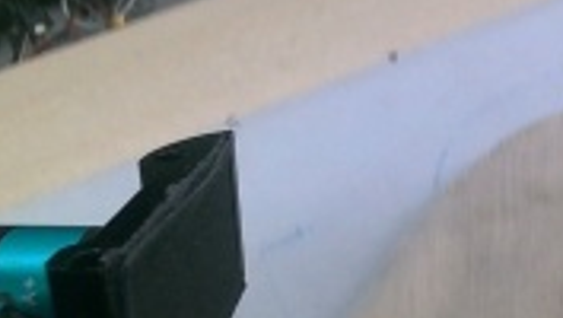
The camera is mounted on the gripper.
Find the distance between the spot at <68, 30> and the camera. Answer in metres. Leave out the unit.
1.20
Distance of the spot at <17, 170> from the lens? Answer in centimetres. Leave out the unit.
26
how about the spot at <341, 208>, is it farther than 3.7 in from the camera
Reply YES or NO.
YES
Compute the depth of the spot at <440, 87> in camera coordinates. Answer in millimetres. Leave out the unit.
222
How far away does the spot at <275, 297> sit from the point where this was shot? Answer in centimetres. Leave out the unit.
20
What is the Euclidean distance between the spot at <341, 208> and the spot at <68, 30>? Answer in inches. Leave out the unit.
42
